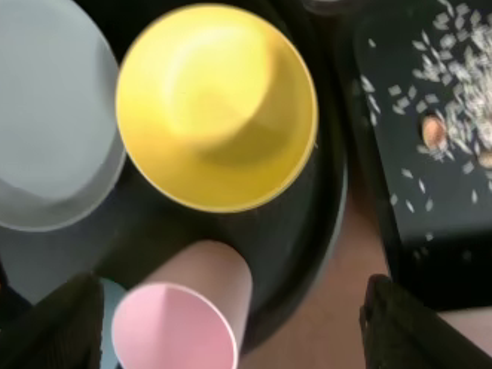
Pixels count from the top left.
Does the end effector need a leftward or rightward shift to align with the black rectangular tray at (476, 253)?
right

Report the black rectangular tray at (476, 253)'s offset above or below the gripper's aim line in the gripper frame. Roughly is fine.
13 cm down

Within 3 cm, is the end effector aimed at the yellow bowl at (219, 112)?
nope

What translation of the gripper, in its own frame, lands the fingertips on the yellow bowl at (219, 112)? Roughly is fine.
1 cm left, 6 cm down, 22 cm forward

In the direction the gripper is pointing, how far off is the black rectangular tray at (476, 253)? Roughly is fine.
~17 cm

